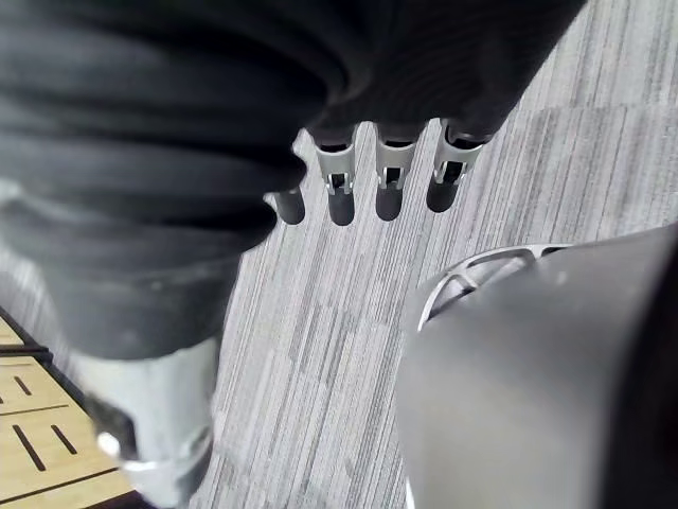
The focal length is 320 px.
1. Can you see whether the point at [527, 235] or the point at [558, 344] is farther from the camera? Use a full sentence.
Out of the point at [527, 235] and the point at [558, 344], the one further from the camera is the point at [527, 235].
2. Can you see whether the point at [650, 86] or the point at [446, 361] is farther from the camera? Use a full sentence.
Out of the point at [650, 86] and the point at [446, 361], the one further from the camera is the point at [650, 86].
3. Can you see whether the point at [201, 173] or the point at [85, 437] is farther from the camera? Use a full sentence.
Out of the point at [201, 173] and the point at [85, 437], the one further from the camera is the point at [85, 437].
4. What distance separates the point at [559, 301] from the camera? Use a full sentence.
The distance from the camera to the point at [559, 301] comes out to 19.4cm.
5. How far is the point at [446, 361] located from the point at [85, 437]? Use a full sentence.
A string stretched from the point at [446, 361] to the point at [85, 437] would measure 140.8cm.
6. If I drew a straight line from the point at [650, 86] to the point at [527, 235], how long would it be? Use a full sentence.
The 3D distance between the point at [650, 86] and the point at [527, 235] comes to 31.4cm.
